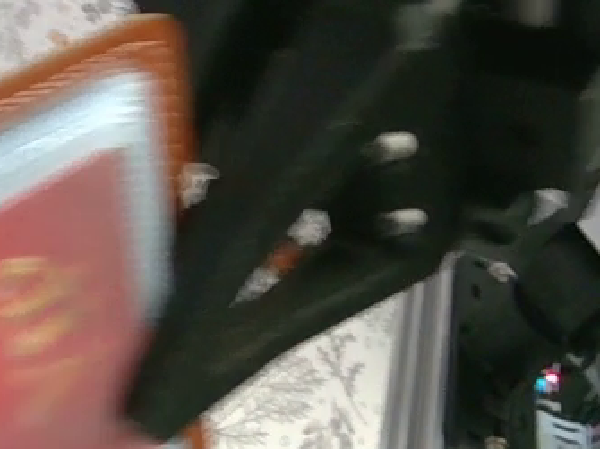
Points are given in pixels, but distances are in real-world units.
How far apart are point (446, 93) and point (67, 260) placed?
7.5 centimetres

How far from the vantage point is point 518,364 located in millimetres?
603

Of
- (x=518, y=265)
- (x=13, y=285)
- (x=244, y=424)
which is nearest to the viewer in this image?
(x=13, y=285)

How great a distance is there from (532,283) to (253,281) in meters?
0.462

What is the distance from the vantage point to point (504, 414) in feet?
1.937

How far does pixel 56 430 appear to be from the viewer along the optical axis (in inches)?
4.52

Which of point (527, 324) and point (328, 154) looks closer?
point (328, 154)

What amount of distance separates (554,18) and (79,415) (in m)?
0.100

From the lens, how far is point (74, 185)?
0.336 ft

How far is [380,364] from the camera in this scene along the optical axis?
0.588 m

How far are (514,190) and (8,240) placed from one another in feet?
0.337

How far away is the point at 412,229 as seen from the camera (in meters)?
0.159

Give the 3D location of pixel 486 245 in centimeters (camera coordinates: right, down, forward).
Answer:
(3.7, 0.5, 17.2)

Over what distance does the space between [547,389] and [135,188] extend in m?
0.597

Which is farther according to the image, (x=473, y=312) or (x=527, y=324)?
(x=473, y=312)

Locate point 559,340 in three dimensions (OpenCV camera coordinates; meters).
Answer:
(0.171, 0.080, 0.570)

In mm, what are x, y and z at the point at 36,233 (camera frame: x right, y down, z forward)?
(-35, 1, 99)

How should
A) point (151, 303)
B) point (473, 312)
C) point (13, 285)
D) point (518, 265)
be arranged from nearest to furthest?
point (13, 285) < point (151, 303) < point (518, 265) < point (473, 312)

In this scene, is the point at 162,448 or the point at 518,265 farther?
the point at 518,265

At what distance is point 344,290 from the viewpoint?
15.5cm

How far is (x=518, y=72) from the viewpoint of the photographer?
0.148 metres

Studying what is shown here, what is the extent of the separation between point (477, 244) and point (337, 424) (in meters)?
0.383

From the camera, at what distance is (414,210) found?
6.20 inches
